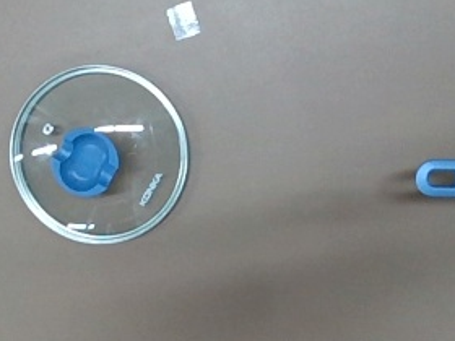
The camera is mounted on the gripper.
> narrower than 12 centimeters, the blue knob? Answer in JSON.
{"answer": true}
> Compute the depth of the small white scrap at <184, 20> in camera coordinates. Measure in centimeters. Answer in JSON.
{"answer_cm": 58.3}
